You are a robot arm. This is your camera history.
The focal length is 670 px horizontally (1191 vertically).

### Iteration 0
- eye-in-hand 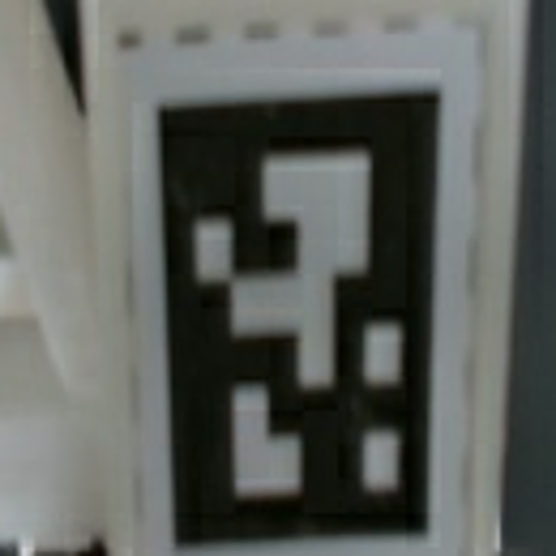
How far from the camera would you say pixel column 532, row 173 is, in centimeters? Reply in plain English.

About 20.8 cm from the camera.


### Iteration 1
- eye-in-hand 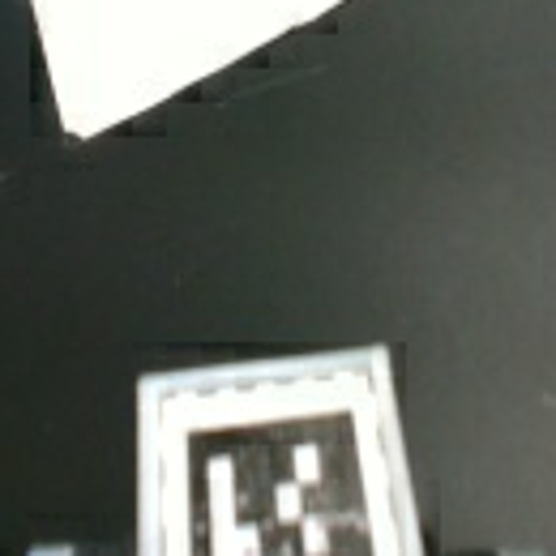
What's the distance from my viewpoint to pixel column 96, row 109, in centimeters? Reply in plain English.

Around 14.3 cm.

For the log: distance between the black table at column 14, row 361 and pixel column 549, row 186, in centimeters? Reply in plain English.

Just about 10.5 cm.

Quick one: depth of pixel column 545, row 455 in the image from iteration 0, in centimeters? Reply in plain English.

Around 22.7 cm.

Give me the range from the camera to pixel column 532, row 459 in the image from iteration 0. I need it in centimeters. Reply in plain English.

I'd say 22.7 cm.


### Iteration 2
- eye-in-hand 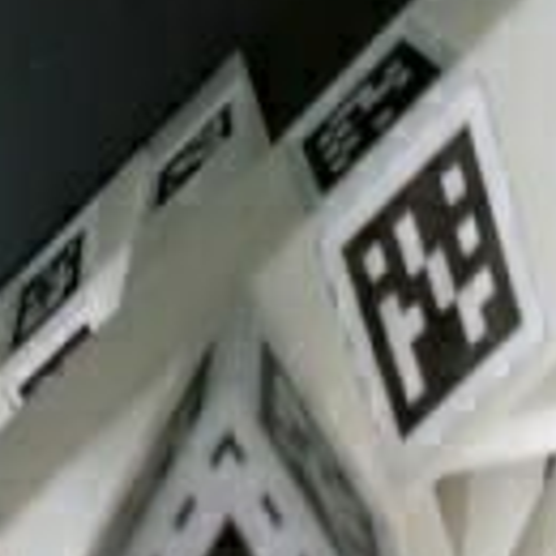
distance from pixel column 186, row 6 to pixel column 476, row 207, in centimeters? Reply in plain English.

They're about 10.9 cm apart.

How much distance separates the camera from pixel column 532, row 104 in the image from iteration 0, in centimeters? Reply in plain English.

I'd say 20.4 cm.

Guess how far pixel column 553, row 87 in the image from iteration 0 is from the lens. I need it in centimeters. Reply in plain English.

I'd estimate 20.3 cm.

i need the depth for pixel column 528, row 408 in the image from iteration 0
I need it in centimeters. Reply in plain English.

That's 22.3 cm.

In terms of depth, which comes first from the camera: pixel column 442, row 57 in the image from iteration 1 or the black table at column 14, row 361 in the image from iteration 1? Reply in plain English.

That would be the black table at column 14, row 361 in the image from iteration 1.

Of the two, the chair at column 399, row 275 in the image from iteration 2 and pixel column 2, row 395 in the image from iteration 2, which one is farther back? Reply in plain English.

Probably pixel column 2, row 395 in the image from iteration 2.

